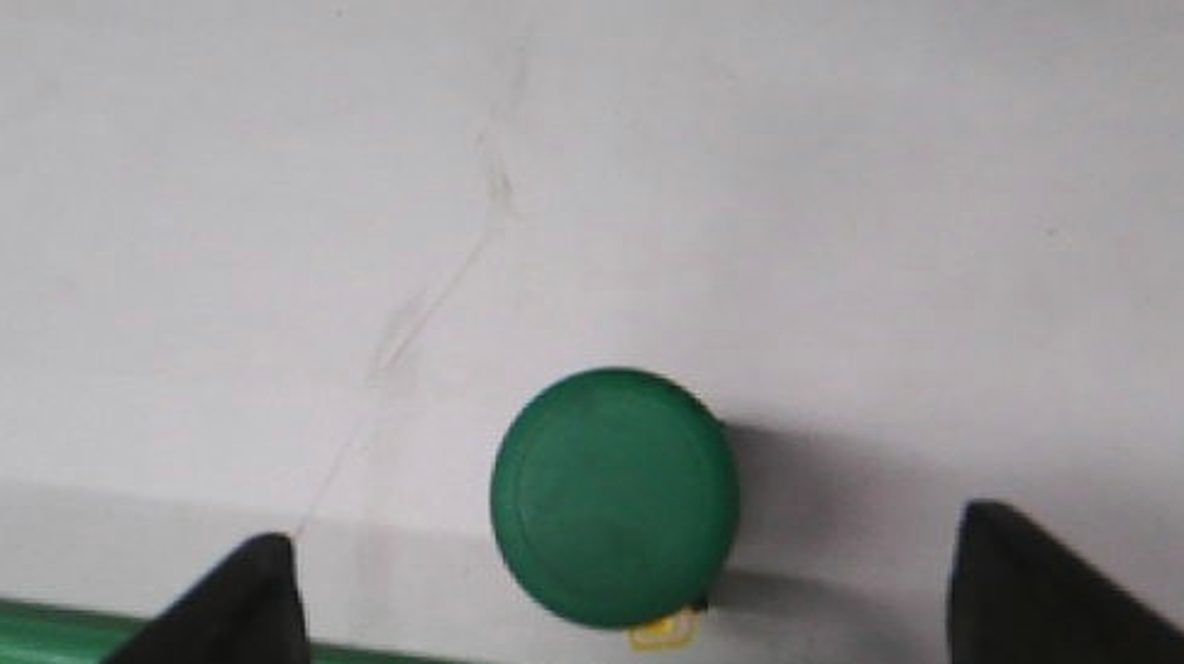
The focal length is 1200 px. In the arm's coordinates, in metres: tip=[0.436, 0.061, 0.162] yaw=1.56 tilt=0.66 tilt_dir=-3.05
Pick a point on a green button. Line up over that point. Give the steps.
Green button: pixel (613, 479)
Where the gripper would land: (681, 626)
Gap right in the picture ~ -0.009 m
Gap up in the picture ~ 0.022 m
Picture right, in the arm's axes = (cos(yaw), sin(yaw)) = (cos(1.56), sin(1.56)) = (0.011, 1.000)
Picture up, in the arm's axes = (-sin(yaw), cos(yaw)) = (-1.000, 0.011)
Move = gap right * picture right + gap up * picture up = -0.009 * (0.011, 1.000) + 0.022 * (-1.000, 0.011) = (-0.022, -0.009) m
Goal = tip + move = (0.436, 0.061) + (-0.022, -0.009) = (0.414, 0.052) m
Length of the move = sqrt((-0.022)**2 + (-0.009)**2) = 0.024 m
Lined up already (within 0.02 m)? 0.024 >= 0.02, so no
